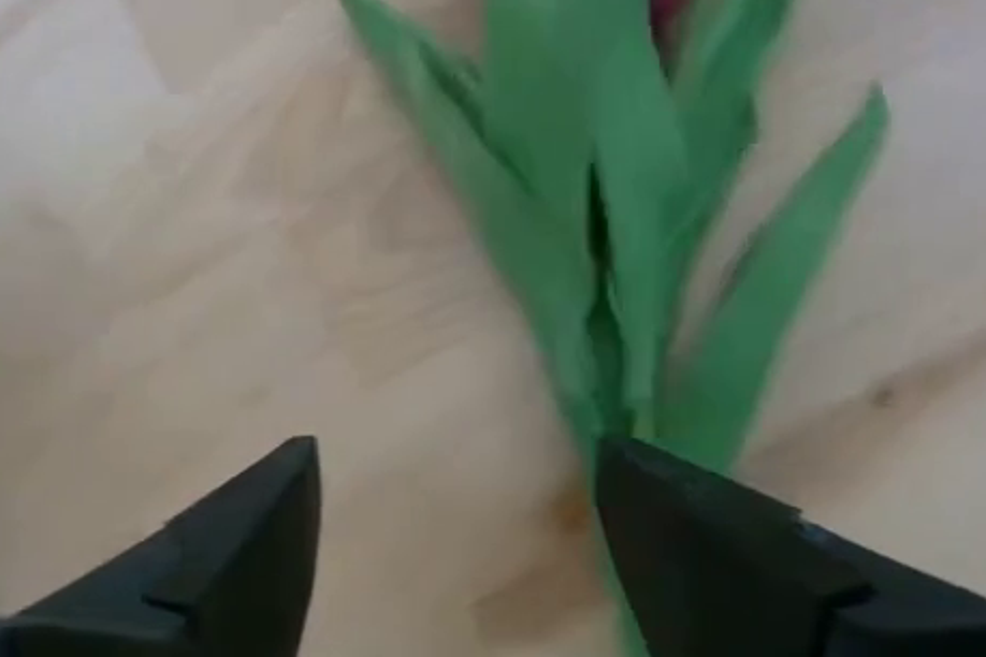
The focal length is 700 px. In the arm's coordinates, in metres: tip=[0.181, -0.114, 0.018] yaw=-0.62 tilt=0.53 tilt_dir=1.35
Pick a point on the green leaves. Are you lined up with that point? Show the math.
Green leaves: at (621, 239)
Going straight down, the gripper lands at: (478, 465)
Gap right in the picture ≈ 0.029 m
Gap up in the picture ≈ 0.040 m
Picture right, in the arm's axes = (cos(yaw), sin(yaw)) = (cos(-0.62), sin(-0.62)) = (0.814, -0.581)
Picture up, in the arm's axes = (-sin(yaw), cos(yaw)) = (0.581, 0.814)
Move = gap right × picture right + gap up × picture up = 0.029 × (0.814, -0.581) + 0.040 × (0.581, 0.814) = (0.047, 0.016) m
Goal = tip + move = (0.181, -0.114) + (0.047, 0.016) = (0.228, -0.098) m
Distance to move = √(0.047² + 0.016²) = 0.050 m
Lined up (within 0.02 m)? 0.050 ≥ 0.02, so no
